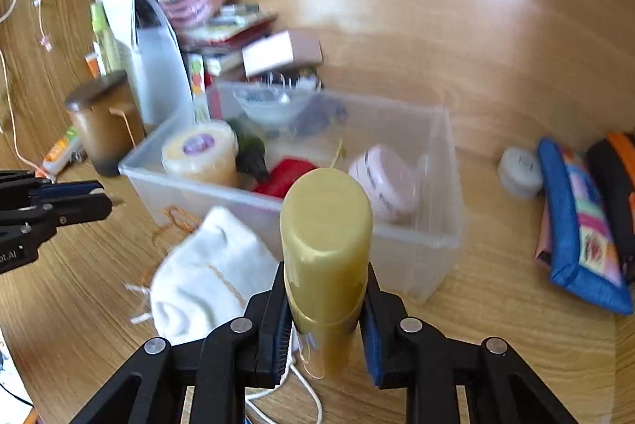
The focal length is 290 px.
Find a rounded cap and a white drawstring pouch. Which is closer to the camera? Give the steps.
Rounded cap: at (325, 212), depth ≈ 7.4 cm
White drawstring pouch: at (205, 283), depth ≈ 14.8 cm
Compare the depths: 7.4 < 14.8
Closer: rounded cap
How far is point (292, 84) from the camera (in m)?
0.317
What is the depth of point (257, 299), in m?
0.092
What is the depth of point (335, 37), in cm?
31.3
